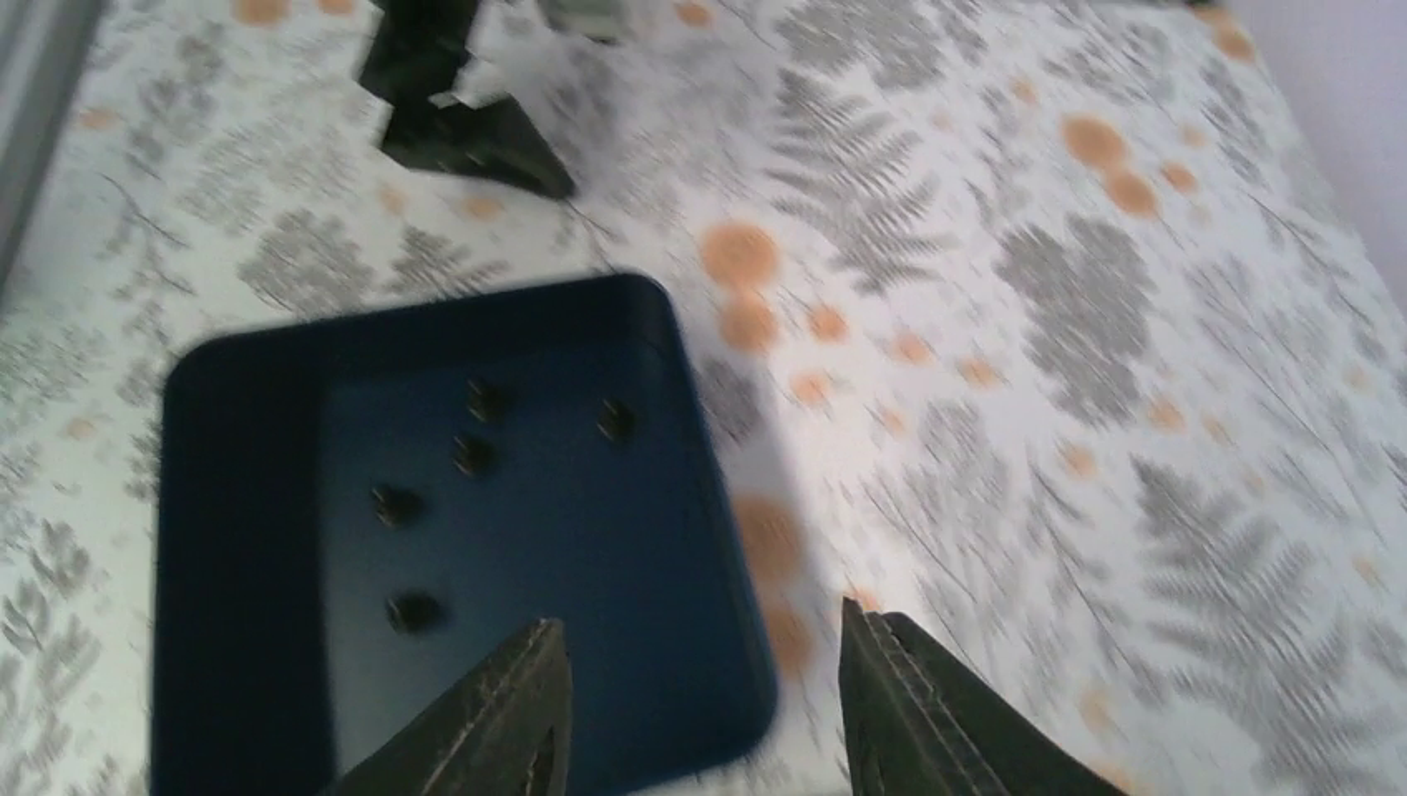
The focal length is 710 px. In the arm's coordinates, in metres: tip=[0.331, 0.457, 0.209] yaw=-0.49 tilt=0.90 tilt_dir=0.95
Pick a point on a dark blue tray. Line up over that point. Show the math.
Dark blue tray: at (583, 538)
Going straight down, the gripper lands at: (644, 714)
Gap right in the picture ≈ -0.028 m
Gap up in the picture ≈ 0.068 m
Picture right, in the arm's axes = (cos(yaw), sin(yaw)) = (cos(-0.49), sin(-0.49)) = (0.882, -0.471)
Picture up, in the arm's axes = (-sin(yaw), cos(yaw)) = (0.471, 0.882)
Move = gap right * picture right + gap up * picture up = -0.028 * (0.882, -0.471) + 0.068 * (0.471, 0.882) = (0.007, 0.073) m
New position = tip + move = (0.331, 0.457) + (0.007, 0.073) = (0.338, 0.530) m
Length of the move = sqrt(0.007^2 + 0.073^2) = 0.073 m
Already lined up (within 0.02 m)? 0.073 >= 0.02, so no
